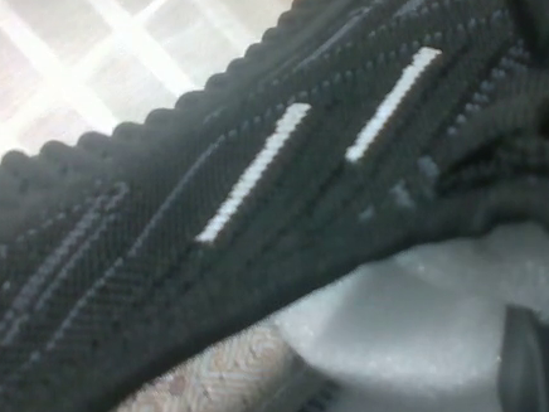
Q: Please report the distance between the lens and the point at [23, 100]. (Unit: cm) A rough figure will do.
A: Roughly 40 centimetres.
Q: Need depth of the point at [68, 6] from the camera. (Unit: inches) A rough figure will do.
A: 16 inches.
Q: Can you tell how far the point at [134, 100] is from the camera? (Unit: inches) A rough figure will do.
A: About 16 inches from the camera.
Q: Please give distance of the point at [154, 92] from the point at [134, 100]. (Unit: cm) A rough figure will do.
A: Best guess: 1 centimetre.
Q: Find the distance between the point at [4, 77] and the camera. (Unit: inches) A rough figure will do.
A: The point at [4, 77] sits about 16 inches away.
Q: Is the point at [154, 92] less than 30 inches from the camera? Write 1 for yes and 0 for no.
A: 1
